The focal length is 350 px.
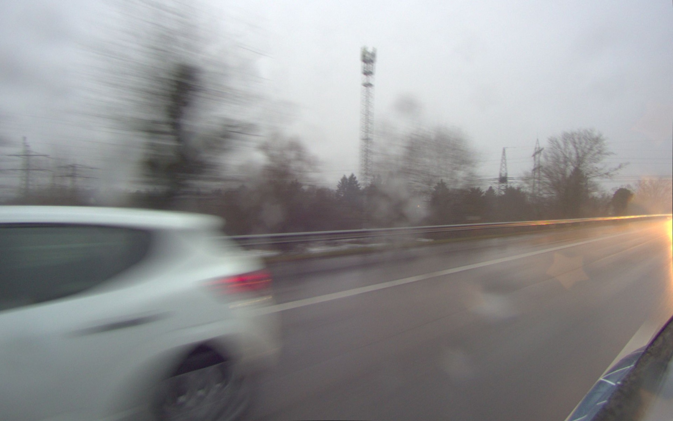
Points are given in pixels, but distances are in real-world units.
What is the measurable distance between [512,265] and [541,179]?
35701 mm

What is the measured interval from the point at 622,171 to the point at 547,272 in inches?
1854

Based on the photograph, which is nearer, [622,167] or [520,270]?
[520,270]

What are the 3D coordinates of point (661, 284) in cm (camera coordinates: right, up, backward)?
(644, -146, -680)

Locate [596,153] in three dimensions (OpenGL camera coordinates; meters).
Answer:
(30.28, 5.89, -39.90)

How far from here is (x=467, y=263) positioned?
9.37 m

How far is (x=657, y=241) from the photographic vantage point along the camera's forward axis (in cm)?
1553

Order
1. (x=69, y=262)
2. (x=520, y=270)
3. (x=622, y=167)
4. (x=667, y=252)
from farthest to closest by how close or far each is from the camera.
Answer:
(x=622, y=167) > (x=667, y=252) > (x=520, y=270) > (x=69, y=262)

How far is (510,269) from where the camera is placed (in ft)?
27.7

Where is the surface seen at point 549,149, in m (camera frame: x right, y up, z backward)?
(26.73, 6.73, -42.73)

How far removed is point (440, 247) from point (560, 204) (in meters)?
35.8

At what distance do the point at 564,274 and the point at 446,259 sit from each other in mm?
2977

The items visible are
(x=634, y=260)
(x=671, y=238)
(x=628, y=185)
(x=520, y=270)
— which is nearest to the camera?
(x=520, y=270)

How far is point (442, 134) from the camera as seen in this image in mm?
26606

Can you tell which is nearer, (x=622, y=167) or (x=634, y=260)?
(x=634, y=260)

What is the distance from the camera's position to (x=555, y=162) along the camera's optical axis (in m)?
42.7

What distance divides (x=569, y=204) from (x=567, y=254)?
3551 cm

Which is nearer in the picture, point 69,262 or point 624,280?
point 69,262

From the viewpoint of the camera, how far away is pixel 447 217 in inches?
989

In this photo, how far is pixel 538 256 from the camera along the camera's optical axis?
10.6 metres

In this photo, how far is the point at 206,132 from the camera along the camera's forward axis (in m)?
12.2

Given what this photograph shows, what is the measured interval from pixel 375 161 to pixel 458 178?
9316mm

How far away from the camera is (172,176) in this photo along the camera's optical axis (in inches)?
467
